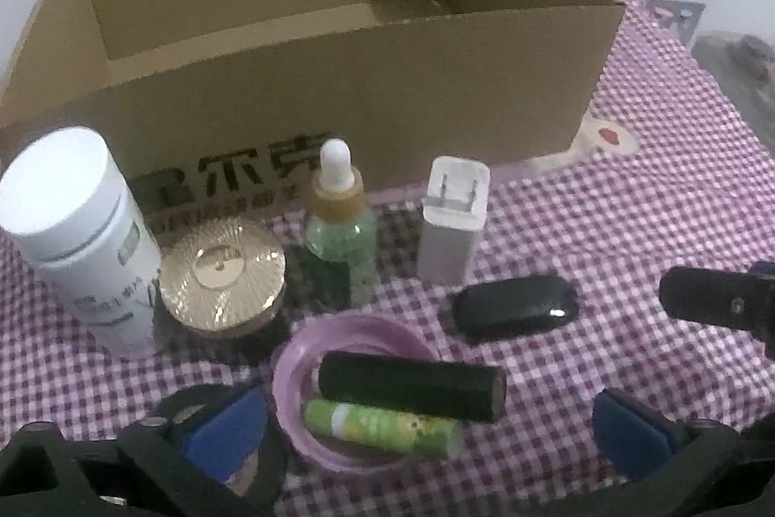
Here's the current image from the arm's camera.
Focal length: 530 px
Which is at a greater distance from the camera, the green lip balm or the black key fob? the black key fob
How far does the white charger at (452,216) sit from the open cardboard box at (258,85)? 98 mm
What is the real-world size of the black key fob at its longest? 64 mm
How wide does the black key fob measure? 28 mm
checking depth order, the pink lid or the white bottle at (74,240) nearer the camera? the white bottle
The white charger, length end to end? 61 mm
